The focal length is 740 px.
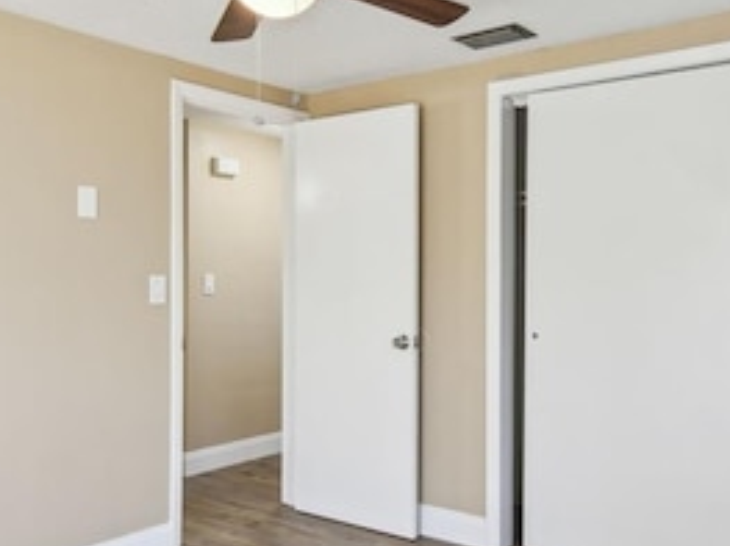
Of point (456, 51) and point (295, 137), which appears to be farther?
point (295, 137)

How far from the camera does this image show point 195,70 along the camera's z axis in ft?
12.0

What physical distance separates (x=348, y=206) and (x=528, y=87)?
3.63ft

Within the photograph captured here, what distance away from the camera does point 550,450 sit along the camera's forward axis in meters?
3.33

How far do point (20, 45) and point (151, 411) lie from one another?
164cm

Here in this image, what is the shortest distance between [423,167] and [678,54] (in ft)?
4.23

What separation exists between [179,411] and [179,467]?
0.26m

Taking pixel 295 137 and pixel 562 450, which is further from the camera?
pixel 295 137

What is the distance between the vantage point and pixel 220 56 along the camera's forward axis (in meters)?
3.54

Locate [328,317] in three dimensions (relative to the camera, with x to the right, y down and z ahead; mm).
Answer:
(-188, 246, 4011)

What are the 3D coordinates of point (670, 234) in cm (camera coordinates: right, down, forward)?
(126, -15, 301)

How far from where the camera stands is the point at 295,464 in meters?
4.13

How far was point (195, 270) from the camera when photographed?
16.3 ft

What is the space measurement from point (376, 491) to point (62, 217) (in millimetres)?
2003

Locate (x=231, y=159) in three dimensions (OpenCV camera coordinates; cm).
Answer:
(-90, -77, 515)

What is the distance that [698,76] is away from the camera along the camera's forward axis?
295cm

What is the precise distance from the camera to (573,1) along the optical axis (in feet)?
9.13

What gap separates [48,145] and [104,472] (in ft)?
4.63

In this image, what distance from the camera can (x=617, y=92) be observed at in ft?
10.3

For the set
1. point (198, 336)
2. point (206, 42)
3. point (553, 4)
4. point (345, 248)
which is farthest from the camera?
point (198, 336)

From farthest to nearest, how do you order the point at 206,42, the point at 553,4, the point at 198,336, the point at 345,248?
the point at 198,336
the point at 345,248
the point at 206,42
the point at 553,4

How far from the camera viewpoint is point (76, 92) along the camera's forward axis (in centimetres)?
318

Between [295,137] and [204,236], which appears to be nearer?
[295,137]
